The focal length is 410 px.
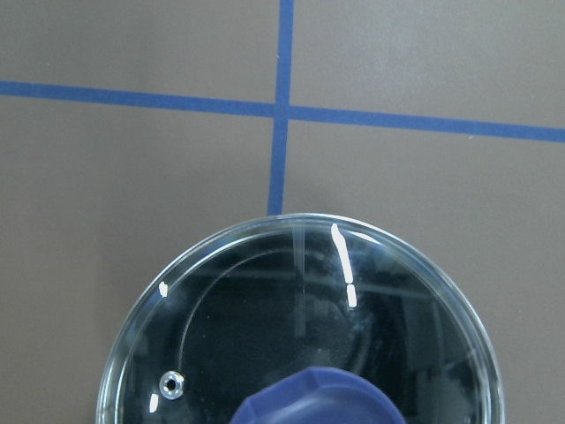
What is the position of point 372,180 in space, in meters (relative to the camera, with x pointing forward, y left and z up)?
(0.284, -0.063, 0.023)

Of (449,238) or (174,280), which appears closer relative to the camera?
(174,280)

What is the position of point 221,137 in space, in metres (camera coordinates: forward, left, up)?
(0.282, 0.042, 0.053)

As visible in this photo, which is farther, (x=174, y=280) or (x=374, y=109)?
(x=374, y=109)

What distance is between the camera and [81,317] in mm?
269

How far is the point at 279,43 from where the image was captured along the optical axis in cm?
28.9

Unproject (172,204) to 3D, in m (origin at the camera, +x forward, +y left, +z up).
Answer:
(0.277, 0.074, 0.006)

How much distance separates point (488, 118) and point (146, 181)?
9.60 inches

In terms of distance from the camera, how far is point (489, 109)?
0.292m

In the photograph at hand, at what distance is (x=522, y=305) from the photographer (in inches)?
11.10

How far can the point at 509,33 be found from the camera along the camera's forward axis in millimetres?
297

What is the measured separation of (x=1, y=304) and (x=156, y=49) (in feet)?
0.654

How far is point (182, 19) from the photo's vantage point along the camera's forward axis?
287 mm

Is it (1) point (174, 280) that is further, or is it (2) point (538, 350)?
(2) point (538, 350)

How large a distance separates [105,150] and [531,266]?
30.4 centimetres

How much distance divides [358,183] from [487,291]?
115 millimetres

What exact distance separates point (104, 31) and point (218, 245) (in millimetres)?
177

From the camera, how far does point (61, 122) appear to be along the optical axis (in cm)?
27.8

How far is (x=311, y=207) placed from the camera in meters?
0.281

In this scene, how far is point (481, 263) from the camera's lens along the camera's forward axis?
0.283 metres

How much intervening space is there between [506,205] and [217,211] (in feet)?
0.660
